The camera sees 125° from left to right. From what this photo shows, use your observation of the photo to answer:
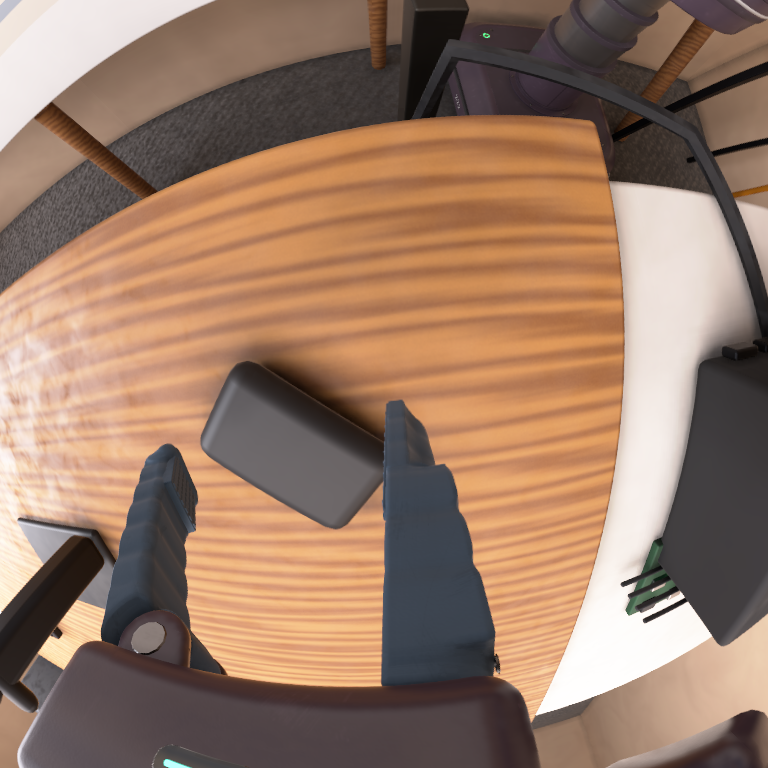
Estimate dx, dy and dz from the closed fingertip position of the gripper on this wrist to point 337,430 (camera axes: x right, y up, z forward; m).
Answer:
(-0.035, -0.006, 0.046)

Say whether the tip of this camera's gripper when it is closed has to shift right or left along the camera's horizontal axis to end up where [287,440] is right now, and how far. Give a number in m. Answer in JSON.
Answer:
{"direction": "left", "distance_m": 0.070}

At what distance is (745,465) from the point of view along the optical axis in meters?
0.19

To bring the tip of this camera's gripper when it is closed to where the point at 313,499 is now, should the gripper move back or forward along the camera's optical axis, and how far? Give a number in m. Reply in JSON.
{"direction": "forward", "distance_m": 0.058}

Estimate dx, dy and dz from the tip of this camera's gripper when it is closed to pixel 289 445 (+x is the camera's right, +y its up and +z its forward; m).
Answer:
(-0.069, -0.017, 0.045)

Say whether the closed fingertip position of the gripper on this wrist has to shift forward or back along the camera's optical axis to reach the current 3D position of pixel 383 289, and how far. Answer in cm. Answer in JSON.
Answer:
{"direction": "forward", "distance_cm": 4.4}

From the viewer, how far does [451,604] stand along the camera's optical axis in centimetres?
6.1

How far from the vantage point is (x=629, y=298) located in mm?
245

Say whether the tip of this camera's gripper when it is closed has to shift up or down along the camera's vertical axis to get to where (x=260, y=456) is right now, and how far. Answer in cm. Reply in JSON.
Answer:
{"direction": "down", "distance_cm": 2.6}

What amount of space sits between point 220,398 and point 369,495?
13.1 cm

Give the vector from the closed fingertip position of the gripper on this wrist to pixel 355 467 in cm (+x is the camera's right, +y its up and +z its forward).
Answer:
(-2.3, -3.2, 4.9)

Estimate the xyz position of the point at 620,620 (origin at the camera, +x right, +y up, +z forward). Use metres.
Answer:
(0.381, -0.381, 0.384)

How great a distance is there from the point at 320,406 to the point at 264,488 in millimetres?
79

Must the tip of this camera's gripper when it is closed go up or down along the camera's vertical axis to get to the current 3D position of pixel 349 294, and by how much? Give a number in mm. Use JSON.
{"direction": "up", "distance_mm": 88}

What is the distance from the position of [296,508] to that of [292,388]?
9.5 cm

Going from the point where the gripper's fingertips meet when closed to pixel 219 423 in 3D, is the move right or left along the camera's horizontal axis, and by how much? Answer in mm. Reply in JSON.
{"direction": "left", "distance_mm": 122}

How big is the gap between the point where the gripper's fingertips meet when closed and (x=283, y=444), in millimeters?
87

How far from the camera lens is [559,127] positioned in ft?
0.63

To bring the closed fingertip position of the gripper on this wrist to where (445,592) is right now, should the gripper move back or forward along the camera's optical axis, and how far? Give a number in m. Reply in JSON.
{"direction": "back", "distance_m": 0.128}

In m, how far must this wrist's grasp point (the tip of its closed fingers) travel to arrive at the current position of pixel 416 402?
0.07
